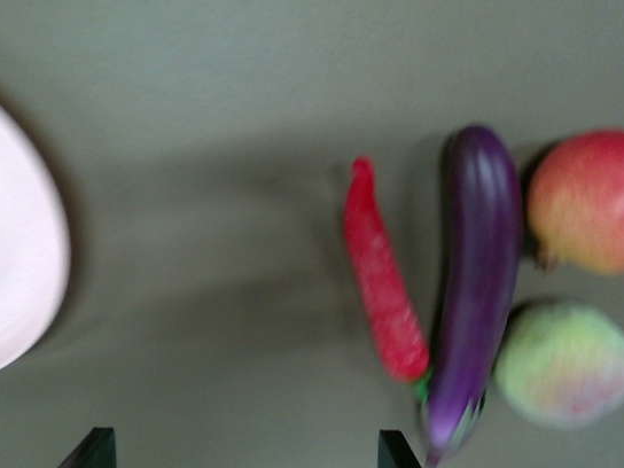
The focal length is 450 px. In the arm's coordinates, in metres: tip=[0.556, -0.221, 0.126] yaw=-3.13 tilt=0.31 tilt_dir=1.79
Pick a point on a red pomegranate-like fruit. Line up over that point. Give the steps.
Red pomegranate-like fruit: at (583, 200)
Spot straight below the gripper: (245, 287)
Gap right in the image ≈ 0.185 m
Gap up in the image ≈ 0.061 m
Image right, in the arm's axes = (cos(yaw), sin(yaw)) = (cos(-3.13), sin(-3.13)) = (-1.000, -0.012)
Image up, in the arm's axes = (-sin(yaw), cos(yaw)) = (0.012, -1.000)
Move = gap right × image right + gap up × image up = 0.185 × (-1.000, -0.012) + 0.061 × (0.012, -1.000) = (-0.184, -0.063) m
Goal = tip + move = (0.556, -0.221) + (-0.184, -0.063) = (0.372, -0.284) m
Length of the move = √((-0.184)² + (-0.063)²) = 0.194 m
Lined up to begin with (within 0.02 m)? 0.194 ≥ 0.02, so no
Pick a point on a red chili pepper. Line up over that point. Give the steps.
Red chili pepper: at (391, 314)
Spot straight below the gripper: (245, 287)
Gap right in the image ≈ 0.091 m
Gap up in the image ≈ -0.014 m
Image right, in the arm's axes = (cos(yaw), sin(yaw)) = (cos(-3.13), sin(-3.13)) = (-1.000, -0.012)
Image up, in the arm's axes = (-sin(yaw), cos(yaw)) = (0.012, -1.000)
Move = gap right × image right + gap up × image up = 0.091 × (-1.000, -0.012) + (-0.014) × (0.012, -1.000) = (-0.091, 0.013) m
Goal = tip + move = (0.556, -0.221) + (-0.091, 0.013) = (0.465, -0.208) m
Length of the move = √((-0.091)² + 0.013²) = 0.092 m
Lined up to begin with (within 0.02 m)? 0.092 ≥ 0.02, so no
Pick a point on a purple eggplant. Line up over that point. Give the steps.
Purple eggplant: at (485, 203)
Spot straight below the gripper: (245, 287)
Gap right in the image ≈ 0.136 m
Gap up in the image ≈ 0.058 m
Image right, in the arm's axes = (cos(yaw), sin(yaw)) = (cos(-3.13), sin(-3.13)) = (-1.000, -0.012)
Image up, in the arm's axes = (-sin(yaw), cos(yaw)) = (0.012, -1.000)
Move = gap right × image right + gap up × image up = 0.136 × (-1.000, -0.012) + 0.058 × (0.012, -1.000) = (-0.135, -0.060) m
Goal = tip + move = (0.556, -0.221) + (-0.135, -0.060) = (0.421, -0.281) m
Length of the move = √((-0.135)² + (-0.060)²) = 0.148 m
Lined up to begin with (within 0.02 m)? 0.148 ≥ 0.02, so no
